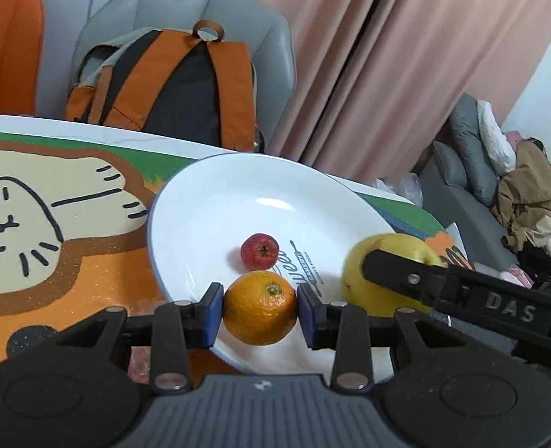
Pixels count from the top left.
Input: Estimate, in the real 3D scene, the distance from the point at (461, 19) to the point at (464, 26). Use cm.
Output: 5.0 centimeters
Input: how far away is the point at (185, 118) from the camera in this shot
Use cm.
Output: The point at (185, 118) sits about 47.9 centimeters away.
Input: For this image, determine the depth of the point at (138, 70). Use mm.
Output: Somewhere near 448 millimeters.
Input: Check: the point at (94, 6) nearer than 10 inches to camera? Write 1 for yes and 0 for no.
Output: 0
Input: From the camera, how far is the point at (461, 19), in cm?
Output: I'd estimate 116.8 centimeters.
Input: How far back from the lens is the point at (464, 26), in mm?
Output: It's roughly 1203 millimeters from the lens.
